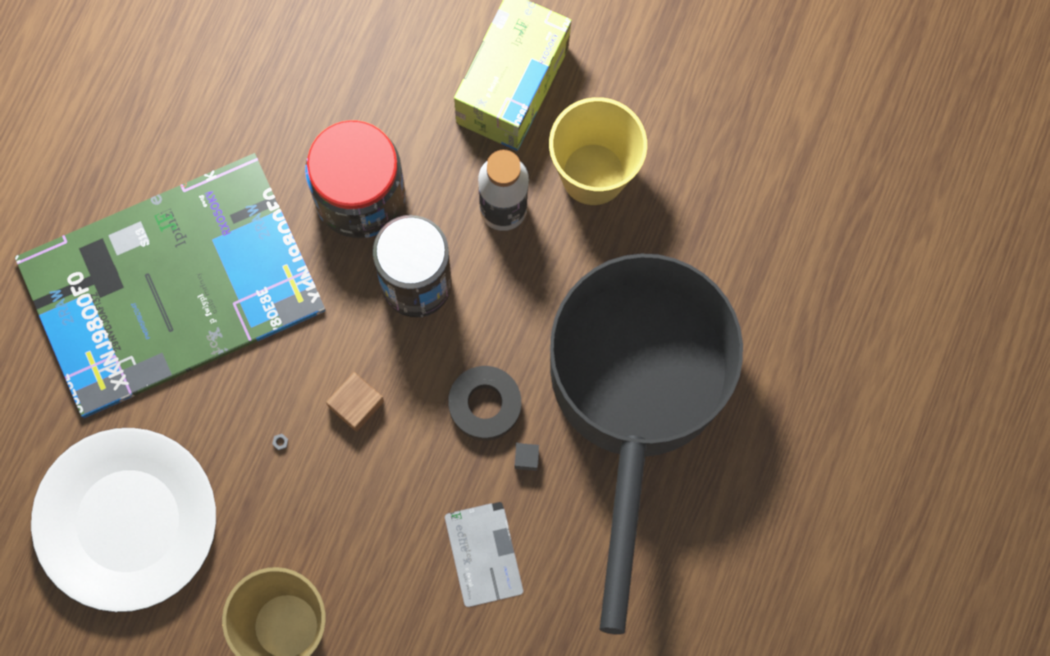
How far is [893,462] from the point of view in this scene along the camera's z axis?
1.735 m

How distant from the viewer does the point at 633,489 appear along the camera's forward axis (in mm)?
1624

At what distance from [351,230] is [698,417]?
0.363 metres

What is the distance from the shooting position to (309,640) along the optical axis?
1.689m

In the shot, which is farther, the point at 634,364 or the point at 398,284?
the point at 634,364

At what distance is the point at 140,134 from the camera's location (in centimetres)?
179.5

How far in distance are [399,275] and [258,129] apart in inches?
10.05

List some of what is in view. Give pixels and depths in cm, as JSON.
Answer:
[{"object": "can", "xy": [413, 266], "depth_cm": 164.4}, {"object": "plate", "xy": [123, 519], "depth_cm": 171.1}]

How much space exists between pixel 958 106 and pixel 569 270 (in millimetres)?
408

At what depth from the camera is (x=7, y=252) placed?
176.8 centimetres

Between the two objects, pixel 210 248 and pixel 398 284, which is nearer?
pixel 398 284

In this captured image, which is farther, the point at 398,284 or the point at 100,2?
the point at 100,2

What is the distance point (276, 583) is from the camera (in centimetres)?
165.1

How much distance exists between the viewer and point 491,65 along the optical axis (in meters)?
1.738

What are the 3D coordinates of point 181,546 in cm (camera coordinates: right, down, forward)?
(-30.9, 19.7, 170.1)

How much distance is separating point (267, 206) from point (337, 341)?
14.4cm

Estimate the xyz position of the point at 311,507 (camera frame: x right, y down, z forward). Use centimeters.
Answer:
(-19.4, 16.3, 171.9)

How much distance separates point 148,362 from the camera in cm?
173.5
